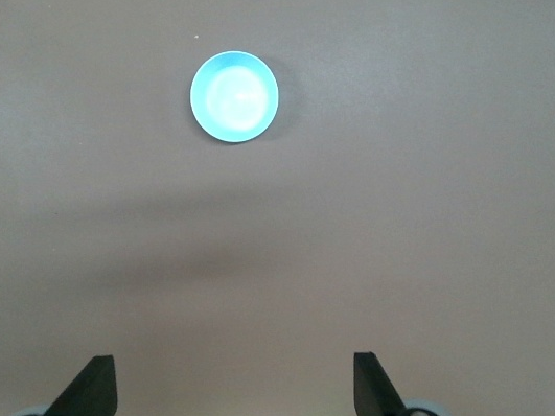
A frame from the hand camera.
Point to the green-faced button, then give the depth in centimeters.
This photo doesn't show any green-faced button.
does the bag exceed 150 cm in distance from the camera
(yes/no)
The camera can't see the bag from here.
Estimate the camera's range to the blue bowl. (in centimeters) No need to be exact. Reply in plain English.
The picture puts the blue bowl at a depth of 59 cm.
